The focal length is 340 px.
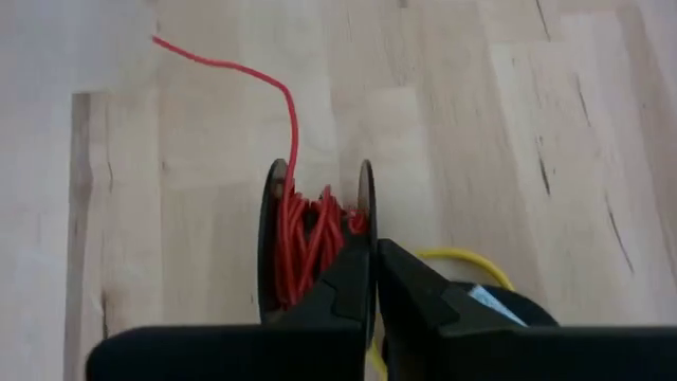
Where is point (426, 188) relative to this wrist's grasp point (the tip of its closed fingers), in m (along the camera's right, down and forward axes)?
(0.031, -0.020, 0.056)

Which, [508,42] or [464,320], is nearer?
[464,320]

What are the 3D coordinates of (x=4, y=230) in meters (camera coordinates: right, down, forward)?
(-0.158, 0.018, 0.160)

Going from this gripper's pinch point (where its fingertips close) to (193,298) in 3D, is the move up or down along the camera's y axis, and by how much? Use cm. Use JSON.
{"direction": "down", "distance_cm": 3.0}

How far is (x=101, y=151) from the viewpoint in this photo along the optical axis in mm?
168

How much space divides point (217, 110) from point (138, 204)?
59mm

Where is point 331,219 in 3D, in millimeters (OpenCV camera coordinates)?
(-3, 10, 128)

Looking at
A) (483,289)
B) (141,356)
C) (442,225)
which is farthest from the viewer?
(442,225)

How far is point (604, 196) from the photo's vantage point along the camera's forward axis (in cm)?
16.6

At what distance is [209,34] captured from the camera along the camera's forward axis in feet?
0.591

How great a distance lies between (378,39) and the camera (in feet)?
0.592

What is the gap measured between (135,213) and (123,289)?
0.116 ft

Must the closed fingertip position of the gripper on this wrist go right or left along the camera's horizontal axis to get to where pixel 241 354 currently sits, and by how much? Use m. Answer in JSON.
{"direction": "left", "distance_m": 0.021}

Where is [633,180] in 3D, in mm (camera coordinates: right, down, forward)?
(145, -6, 168)

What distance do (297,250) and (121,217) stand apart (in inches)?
3.82

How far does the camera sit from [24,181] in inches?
6.48

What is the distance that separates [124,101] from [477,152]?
18.0cm

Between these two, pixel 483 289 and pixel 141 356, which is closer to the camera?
pixel 141 356

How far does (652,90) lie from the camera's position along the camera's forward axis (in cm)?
17.7

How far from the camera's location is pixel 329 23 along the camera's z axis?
182 millimetres

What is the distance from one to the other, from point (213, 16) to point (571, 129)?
0.196 m

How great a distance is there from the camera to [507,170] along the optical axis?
168mm

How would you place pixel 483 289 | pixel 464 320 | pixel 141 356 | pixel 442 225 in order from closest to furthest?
pixel 141 356 → pixel 464 320 → pixel 483 289 → pixel 442 225

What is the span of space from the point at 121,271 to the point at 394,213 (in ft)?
0.426

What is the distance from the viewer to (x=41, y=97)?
173 millimetres

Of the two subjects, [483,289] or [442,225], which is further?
[442,225]

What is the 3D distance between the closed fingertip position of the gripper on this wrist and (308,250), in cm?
2.5
